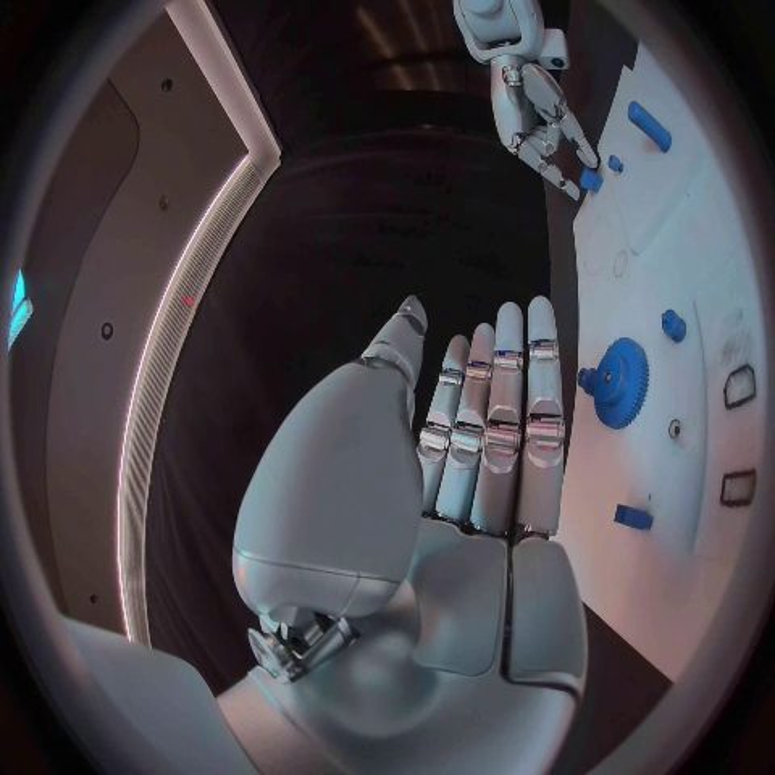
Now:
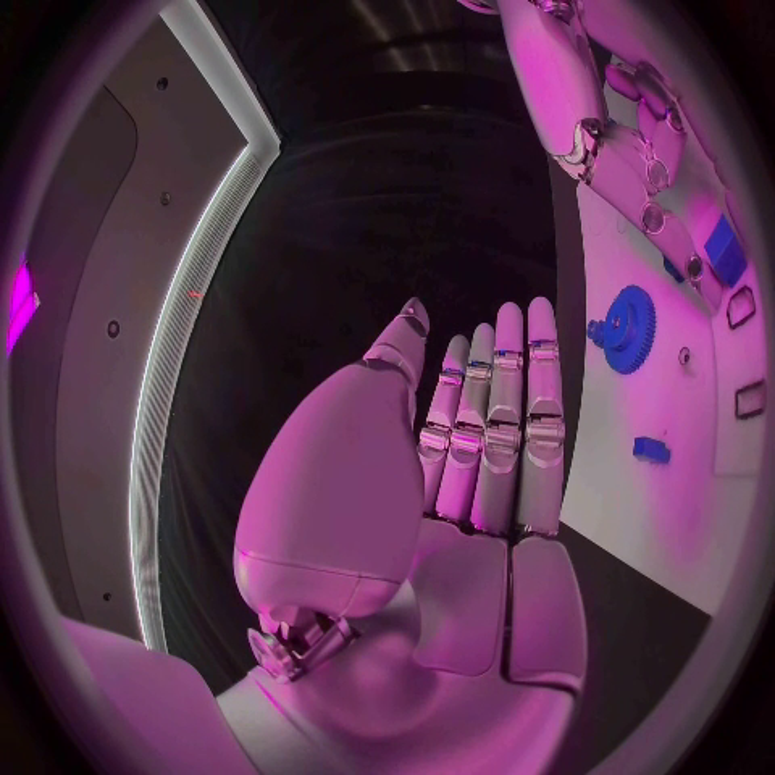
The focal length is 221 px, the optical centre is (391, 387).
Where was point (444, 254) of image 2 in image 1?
[439, 278]
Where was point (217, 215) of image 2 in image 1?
[215, 222]
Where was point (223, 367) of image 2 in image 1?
[215, 377]
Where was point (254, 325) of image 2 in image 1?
[247, 337]
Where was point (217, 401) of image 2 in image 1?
[208, 411]
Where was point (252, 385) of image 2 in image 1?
[244, 398]
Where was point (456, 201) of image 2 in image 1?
[452, 223]
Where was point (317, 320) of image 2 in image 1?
[310, 338]
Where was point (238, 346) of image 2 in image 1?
[231, 357]
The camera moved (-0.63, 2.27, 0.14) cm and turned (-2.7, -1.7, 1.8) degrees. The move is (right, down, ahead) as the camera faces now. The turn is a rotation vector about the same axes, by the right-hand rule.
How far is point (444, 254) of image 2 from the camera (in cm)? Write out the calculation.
In image 1: (439, 278)
Lens distortion: too large to triangulate
Estimated depth ≈ 62.3 cm
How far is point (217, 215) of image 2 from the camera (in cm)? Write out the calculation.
In image 1: (215, 222)
Lens distortion: too large to triangulate
Estimated depth ≈ 92.5 cm
